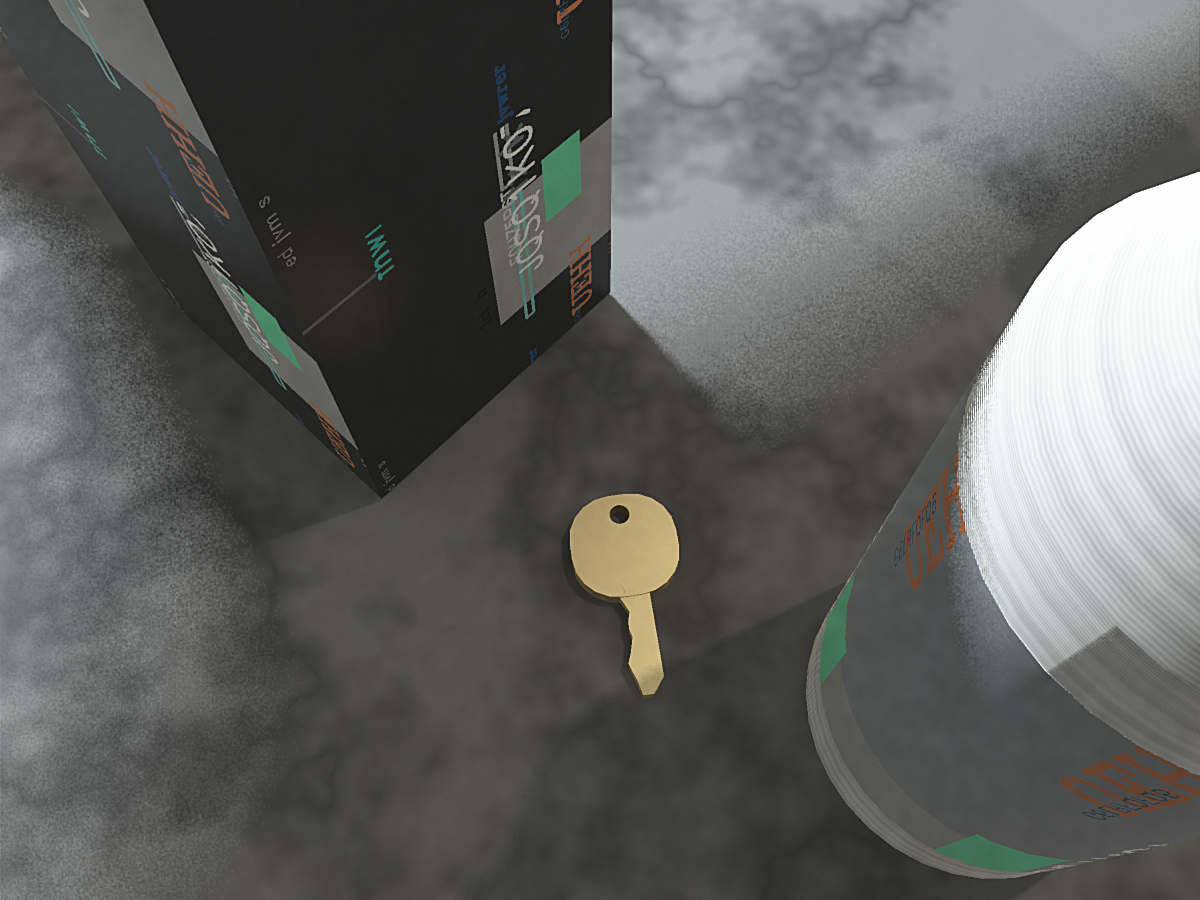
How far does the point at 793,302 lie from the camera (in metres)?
0.242

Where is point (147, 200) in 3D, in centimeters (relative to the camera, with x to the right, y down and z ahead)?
(-7.4, -4.1, 17.9)

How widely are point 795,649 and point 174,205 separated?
0.438 ft

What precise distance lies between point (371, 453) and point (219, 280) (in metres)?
0.042

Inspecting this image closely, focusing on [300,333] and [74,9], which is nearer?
[74,9]

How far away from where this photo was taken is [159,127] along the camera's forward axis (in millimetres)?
139

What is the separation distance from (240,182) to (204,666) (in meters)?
0.109

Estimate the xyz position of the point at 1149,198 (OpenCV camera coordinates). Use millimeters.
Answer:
(52, -24, 104)

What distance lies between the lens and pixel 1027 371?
10.1 cm

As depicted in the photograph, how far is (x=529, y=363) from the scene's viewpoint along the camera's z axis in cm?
23.4

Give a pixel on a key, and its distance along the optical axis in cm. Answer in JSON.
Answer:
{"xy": [628, 569], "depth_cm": 21.2}

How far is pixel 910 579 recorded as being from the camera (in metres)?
0.134

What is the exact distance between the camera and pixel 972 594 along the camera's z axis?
0.115 meters

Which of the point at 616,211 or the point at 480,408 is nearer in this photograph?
the point at 480,408

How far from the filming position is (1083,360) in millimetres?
95

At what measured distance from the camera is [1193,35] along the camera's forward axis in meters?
0.276

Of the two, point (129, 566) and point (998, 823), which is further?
point (129, 566)

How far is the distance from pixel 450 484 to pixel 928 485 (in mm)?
117
